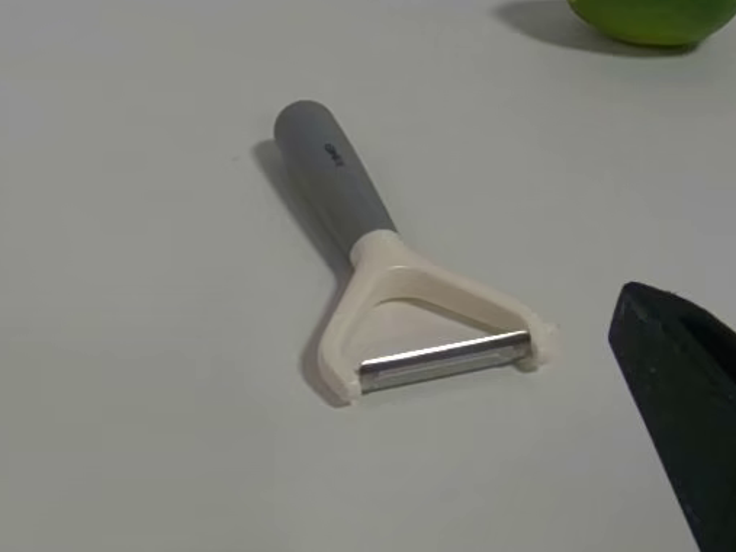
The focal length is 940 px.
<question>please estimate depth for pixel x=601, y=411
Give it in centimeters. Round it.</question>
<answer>29 cm</answer>
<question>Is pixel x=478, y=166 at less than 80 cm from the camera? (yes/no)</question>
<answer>Yes</answer>
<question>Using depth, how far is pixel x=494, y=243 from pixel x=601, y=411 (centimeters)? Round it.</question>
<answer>8 cm</answer>
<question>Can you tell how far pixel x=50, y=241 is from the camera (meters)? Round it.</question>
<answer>0.33 m</answer>
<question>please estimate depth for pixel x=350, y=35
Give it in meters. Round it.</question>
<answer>0.46 m</answer>
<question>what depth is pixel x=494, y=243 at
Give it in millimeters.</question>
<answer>344 mm</answer>
